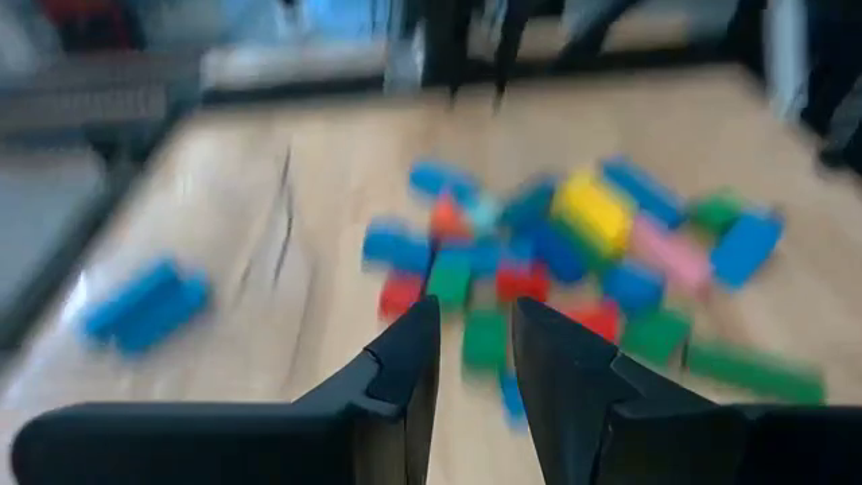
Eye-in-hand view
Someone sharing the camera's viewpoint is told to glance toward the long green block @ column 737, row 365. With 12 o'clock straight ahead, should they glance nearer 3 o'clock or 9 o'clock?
3 o'clock
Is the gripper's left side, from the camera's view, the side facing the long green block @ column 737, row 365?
No
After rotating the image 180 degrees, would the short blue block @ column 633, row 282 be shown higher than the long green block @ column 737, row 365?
No
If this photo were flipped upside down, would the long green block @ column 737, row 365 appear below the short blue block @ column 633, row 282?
No
